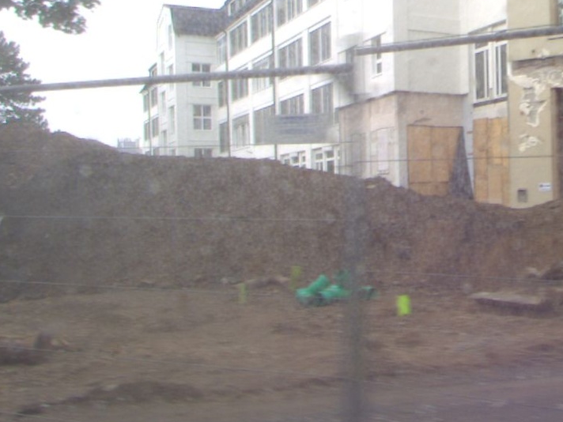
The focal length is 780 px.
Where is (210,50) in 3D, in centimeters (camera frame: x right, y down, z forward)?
(-647, -1496, 7805)

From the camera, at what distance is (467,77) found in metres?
35.3

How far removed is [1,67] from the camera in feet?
243

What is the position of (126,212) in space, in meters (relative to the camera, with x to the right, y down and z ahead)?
(-2.74, 0.04, 15.06)

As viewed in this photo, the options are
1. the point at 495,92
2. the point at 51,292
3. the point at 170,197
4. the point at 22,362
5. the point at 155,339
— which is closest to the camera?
the point at 22,362

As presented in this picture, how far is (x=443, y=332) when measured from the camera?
842 cm

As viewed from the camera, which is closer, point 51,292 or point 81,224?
point 51,292

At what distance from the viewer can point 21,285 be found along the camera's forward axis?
14064 millimetres

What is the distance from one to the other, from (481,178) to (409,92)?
506 cm

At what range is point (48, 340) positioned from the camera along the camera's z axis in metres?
8.66

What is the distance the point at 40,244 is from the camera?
50.1 feet

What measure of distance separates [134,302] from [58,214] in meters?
4.95

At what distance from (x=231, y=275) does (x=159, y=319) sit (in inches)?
134

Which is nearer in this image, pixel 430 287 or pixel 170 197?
pixel 430 287

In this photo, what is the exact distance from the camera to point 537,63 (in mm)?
22905

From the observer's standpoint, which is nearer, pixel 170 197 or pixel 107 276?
pixel 107 276

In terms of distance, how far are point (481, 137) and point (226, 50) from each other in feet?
148

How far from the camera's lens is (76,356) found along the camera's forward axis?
8.32 metres

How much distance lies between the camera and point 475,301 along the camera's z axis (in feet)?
33.7

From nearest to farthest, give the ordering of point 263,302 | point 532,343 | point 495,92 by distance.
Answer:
point 532,343
point 263,302
point 495,92

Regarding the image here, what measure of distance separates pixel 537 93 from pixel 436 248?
1162 centimetres

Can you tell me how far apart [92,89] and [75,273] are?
11.1 metres

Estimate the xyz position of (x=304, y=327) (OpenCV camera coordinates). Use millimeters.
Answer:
(293, 1312, 9216)
